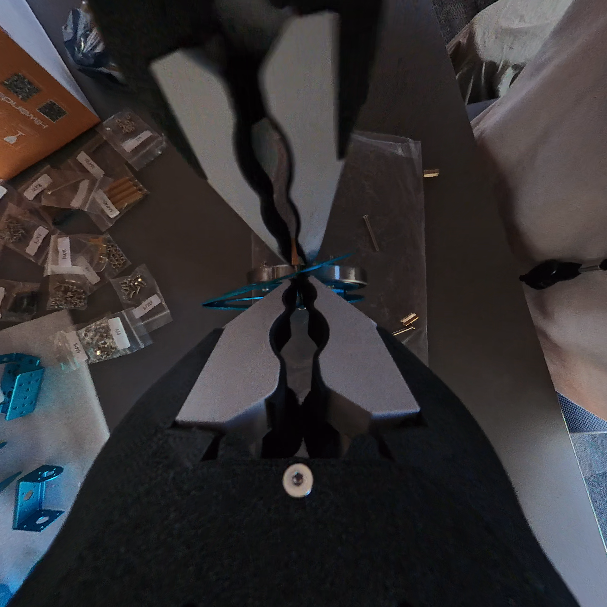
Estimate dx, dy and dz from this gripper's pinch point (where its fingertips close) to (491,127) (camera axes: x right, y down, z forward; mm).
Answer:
(192, -165, 107)

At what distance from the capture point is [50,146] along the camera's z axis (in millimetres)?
247

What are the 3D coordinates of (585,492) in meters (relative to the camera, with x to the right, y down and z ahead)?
(0.282, 0.189, 0.254)

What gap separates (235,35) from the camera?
0.309 ft

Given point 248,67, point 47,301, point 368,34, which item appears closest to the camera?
point 368,34

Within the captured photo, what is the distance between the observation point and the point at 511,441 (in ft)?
0.838

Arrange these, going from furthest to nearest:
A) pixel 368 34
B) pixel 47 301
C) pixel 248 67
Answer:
pixel 47 301, pixel 248 67, pixel 368 34

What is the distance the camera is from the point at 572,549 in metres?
0.253

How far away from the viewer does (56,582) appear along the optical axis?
0.041 metres

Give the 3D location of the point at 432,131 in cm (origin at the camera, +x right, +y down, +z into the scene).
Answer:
(13.2, -17.6, 26.1)

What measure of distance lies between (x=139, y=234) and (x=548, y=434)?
45.8cm

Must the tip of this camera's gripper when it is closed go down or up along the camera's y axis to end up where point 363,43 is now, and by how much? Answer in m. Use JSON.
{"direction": "up", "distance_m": 0.064}

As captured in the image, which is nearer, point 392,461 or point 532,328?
point 392,461

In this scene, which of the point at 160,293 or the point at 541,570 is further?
the point at 160,293

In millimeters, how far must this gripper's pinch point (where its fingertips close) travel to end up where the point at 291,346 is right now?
119

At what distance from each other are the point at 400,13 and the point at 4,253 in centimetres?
46.9

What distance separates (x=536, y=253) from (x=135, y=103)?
1.401 ft

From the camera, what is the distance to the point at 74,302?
25.1 cm

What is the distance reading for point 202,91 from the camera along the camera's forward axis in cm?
9.1

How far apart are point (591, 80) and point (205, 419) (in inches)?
12.37

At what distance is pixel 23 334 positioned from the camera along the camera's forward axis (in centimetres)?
24.9

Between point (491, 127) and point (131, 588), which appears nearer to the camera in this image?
point (131, 588)

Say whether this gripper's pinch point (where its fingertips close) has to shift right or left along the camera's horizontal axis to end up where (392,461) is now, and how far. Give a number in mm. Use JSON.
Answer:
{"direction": "right", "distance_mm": 20}

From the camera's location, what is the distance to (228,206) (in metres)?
0.258

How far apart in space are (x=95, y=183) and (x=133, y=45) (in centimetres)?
22.7

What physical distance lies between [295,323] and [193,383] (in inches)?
7.24

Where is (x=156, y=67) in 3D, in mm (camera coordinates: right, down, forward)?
(-51, -82, 89)
